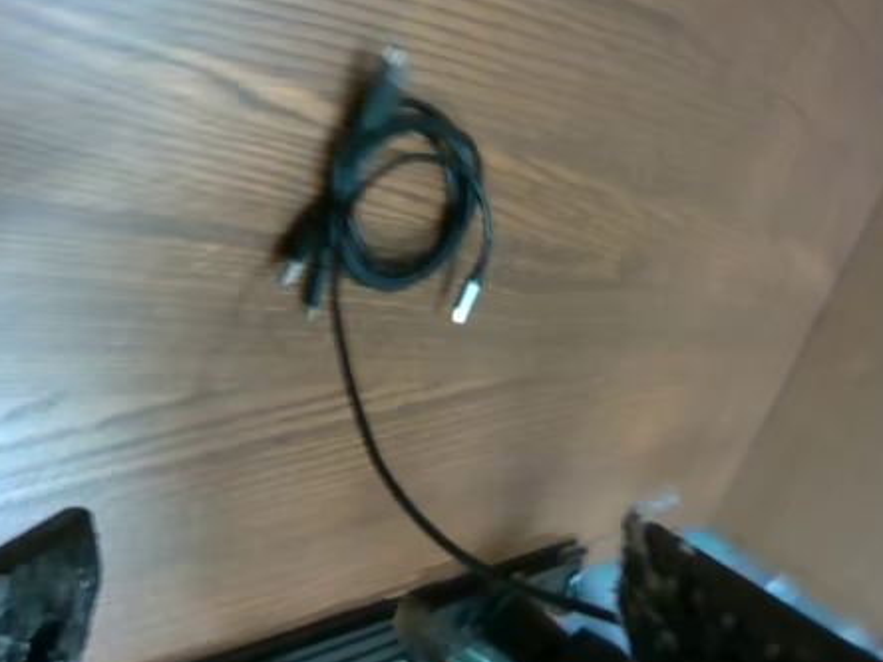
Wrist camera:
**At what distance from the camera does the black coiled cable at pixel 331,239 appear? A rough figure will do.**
0.34 m

